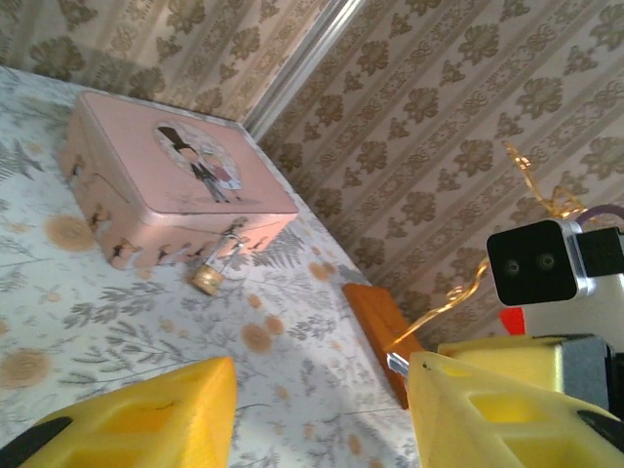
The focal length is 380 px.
Distance between the small brass padlock near <208, 278> and the pink tin near <166, 185> please
[m] Just the number.
0.113

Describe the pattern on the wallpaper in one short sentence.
It has brownish floral motifs between patterned stripes on a beige background.

Does the pink tin near <166, 185> surpass 0.2 meters in width?
Yes.

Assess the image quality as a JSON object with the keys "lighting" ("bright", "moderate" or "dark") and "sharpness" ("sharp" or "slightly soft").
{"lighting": "moderate", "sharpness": "slightly soft"}

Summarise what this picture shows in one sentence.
Yellow gripper fingers reach over a table with a leaf-patterned covering, where a pink case with a padlock on its front sits near a wallpapered wall, with a brown board and a black-and-silver camera-like device to the right.

